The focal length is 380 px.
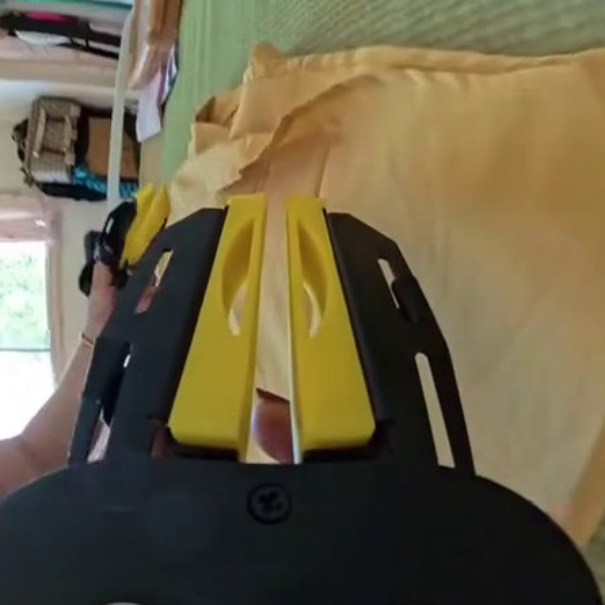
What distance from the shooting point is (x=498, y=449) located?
154 millimetres

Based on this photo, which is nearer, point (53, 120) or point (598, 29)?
point (598, 29)

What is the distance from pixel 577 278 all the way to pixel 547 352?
0.030m

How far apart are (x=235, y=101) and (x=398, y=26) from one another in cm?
25.7

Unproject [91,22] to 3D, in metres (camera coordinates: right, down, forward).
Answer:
(-0.774, -0.978, 0.999)

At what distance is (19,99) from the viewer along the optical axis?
6.181 ft

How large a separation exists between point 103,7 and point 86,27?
0.102m

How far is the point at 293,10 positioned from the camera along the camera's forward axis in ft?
0.884

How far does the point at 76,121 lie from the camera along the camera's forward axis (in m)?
2.023

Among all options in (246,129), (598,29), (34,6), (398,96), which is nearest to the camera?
(598,29)

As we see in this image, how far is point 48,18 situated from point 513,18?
1541 millimetres

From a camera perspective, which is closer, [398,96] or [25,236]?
[398,96]

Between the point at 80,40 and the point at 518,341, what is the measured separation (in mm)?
1567

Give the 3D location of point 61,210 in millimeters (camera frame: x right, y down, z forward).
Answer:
(-1970, -663, 2687)

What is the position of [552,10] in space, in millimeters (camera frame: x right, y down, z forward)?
(105, -108, 104)

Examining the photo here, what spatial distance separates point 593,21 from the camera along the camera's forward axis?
0.092m

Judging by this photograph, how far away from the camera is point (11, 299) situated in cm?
282.7

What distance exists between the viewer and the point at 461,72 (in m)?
0.144

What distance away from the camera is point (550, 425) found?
132mm

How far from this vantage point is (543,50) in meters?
0.114

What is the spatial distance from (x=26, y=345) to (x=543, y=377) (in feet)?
12.832

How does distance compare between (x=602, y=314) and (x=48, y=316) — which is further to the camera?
(x=48, y=316)

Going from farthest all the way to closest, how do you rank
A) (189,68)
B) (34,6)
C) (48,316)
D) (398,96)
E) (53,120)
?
(48,316) → (53,120) → (34,6) → (189,68) → (398,96)
